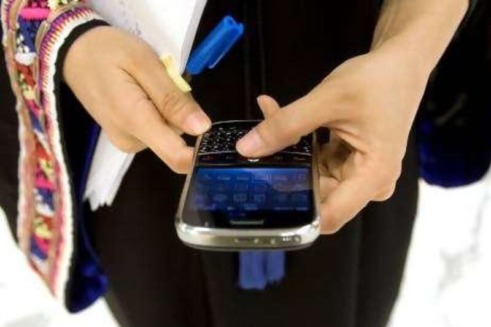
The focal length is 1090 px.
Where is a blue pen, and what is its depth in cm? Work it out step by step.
Pixel: (215, 45)
Edges: (188, 73), (237, 22)
Apparent size = sqrt((237 - 188)^2 + (73 - 22)^2) = 71 px
Real size ≈ 3.7 cm
Depth = focal length * real size / apparent size = 1090 * 3.7 / 71 = 56.8 cm
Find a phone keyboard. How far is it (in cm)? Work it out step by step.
Pixel: (234, 134)
Edges: (201, 139), (310, 145)
Apparent size = sqrt((310 - 201)^2 + (145 - 139)^2) = 109 px
Real size ≈ 6.0 cm
Depth = focal length * real size / apparent size = 1090 * 6.0 / 109 = 60.0 cm
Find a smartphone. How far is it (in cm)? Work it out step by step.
Pixel: (249, 195)
Edges: (181, 195), (318, 192)
Apparent size = sqrt((318 - 181)^2 + (195 - 192)^2) = 137 px
Real size ≈ 7.0 cm
Depth = focal length * real size / apparent size = 1090 * 7.0 / 137 = 55.7 cm
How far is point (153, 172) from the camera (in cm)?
66.9
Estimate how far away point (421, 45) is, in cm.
60.1
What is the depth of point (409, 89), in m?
0.59
